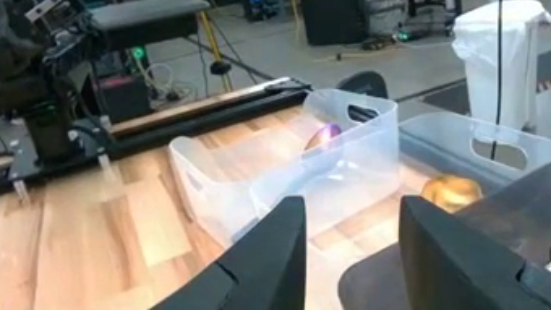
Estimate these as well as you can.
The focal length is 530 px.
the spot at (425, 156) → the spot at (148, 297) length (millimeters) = 267
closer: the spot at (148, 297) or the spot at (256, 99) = spot at (148, 297)
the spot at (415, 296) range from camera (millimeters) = 95
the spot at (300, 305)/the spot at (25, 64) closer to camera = spot at (300, 305)
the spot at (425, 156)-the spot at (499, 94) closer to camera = spot at (425, 156)
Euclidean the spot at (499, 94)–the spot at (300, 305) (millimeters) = 2379
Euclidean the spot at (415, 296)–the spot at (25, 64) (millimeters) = 539
